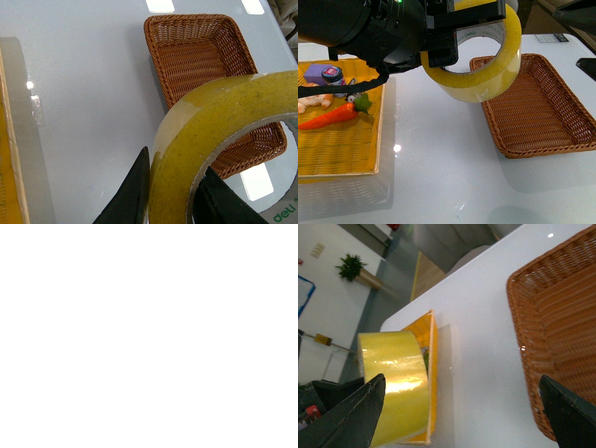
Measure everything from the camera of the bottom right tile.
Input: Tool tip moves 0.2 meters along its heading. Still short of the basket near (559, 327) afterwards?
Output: Yes
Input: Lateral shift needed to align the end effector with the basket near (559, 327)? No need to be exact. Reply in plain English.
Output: To line the gripper up with the basket near (559, 327), it needs to move 8 inches right.
